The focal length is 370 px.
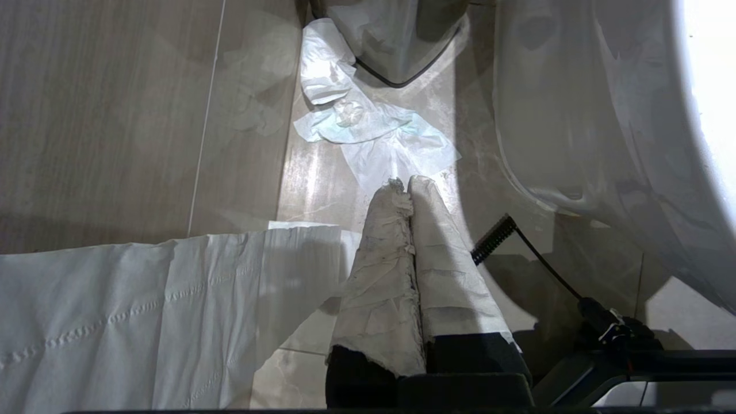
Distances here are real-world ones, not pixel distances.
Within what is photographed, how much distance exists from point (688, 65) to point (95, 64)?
33.5 cm

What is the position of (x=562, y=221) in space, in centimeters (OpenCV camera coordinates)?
(32.4, 1.8, 62.8)

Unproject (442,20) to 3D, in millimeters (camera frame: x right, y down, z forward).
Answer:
(97, -251, 496)

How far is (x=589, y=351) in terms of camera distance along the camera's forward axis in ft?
1.440

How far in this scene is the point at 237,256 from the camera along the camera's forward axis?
0.706 feet

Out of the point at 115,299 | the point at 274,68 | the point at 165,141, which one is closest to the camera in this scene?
the point at 115,299

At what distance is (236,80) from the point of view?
1.331 feet

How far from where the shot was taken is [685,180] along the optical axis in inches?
8.45

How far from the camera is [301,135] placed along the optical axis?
24.80 inches

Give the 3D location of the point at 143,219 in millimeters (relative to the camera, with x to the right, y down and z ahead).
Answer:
(-176, 8, 291)

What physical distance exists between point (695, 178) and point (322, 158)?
50.0cm

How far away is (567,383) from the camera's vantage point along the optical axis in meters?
0.402

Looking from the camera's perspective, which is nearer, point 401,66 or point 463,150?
point 401,66

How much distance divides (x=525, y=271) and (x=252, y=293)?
0.505 meters

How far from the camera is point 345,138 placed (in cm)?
62.3

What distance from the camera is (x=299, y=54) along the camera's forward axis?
0.622m

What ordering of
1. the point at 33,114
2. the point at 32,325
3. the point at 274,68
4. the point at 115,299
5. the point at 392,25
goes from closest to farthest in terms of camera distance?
the point at 32,325 → the point at 115,299 → the point at 33,114 → the point at 392,25 → the point at 274,68

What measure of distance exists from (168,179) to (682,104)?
1.178ft

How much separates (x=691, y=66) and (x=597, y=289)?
1.683 ft

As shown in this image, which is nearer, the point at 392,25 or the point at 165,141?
the point at 165,141

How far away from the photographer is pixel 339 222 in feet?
2.057

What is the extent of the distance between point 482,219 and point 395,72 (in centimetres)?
27.6

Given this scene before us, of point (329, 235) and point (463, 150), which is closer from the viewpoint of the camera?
point (329, 235)
